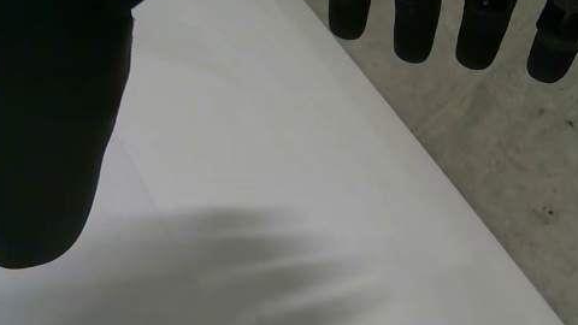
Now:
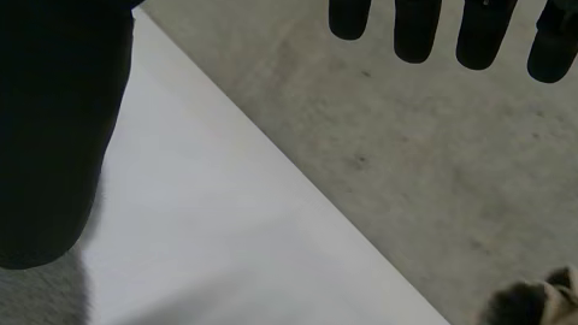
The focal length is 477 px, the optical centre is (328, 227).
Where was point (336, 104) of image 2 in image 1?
[529, 151]
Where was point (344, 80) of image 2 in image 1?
[543, 127]
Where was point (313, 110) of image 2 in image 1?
[502, 155]
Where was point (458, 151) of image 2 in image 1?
out of view
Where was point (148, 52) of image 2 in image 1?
[348, 85]
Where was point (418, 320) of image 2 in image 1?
out of view
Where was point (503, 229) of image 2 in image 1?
out of view
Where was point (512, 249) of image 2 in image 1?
out of view
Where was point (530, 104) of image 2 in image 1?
out of view
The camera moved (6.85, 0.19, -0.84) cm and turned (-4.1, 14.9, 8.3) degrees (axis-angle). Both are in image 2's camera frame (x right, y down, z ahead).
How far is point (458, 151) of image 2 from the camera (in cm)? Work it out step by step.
In image 1: out of view, so can't triangulate
Depth by eye ≈ 64.7 cm
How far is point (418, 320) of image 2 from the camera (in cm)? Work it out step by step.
In image 1: out of view, so can't triangulate
Depth by eye ≈ 59.9 cm
